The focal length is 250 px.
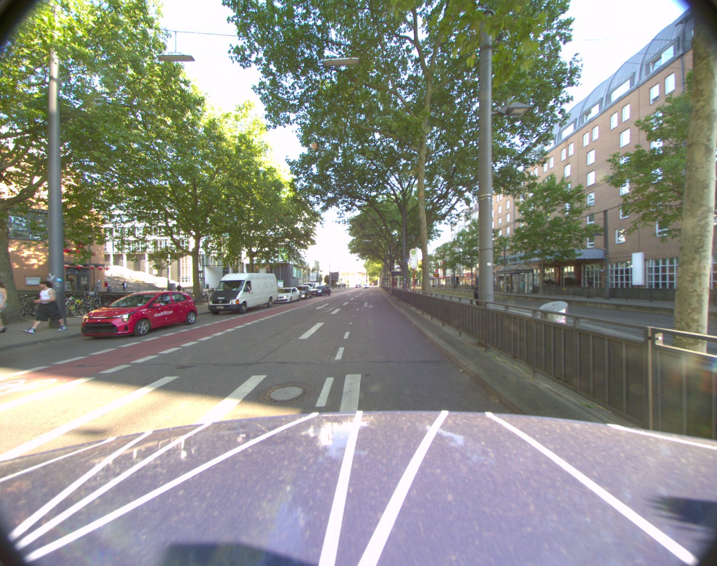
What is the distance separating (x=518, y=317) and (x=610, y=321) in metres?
10.5

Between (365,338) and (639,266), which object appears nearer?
(365,338)

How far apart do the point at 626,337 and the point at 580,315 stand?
5.72 m

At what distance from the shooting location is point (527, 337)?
3.56 m

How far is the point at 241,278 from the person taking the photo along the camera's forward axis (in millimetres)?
15417

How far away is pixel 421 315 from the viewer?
11.4 m

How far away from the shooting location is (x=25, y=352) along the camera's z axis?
713cm

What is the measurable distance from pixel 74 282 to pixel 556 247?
5761cm

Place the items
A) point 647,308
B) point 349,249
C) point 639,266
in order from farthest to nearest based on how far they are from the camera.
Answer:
point 349,249 > point 639,266 > point 647,308

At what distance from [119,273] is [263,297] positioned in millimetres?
58300

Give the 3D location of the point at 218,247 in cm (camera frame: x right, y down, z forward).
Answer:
(-1800, -489, 3207)

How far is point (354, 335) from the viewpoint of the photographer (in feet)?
27.0

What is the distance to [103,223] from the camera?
747 inches

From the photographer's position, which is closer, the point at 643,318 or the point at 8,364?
the point at 8,364

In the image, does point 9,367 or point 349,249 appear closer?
point 9,367

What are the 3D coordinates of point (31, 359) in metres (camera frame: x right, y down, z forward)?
(-8.25, 1.86, 6.33)

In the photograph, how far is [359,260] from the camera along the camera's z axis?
44660mm

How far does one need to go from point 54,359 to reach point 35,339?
323cm

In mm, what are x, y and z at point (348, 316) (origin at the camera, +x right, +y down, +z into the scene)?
(-586, 1577, 12959)

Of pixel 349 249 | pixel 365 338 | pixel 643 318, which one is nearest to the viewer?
pixel 365 338

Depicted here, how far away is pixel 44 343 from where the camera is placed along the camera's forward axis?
771cm

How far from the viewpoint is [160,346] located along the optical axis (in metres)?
7.41

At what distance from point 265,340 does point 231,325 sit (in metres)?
4.14
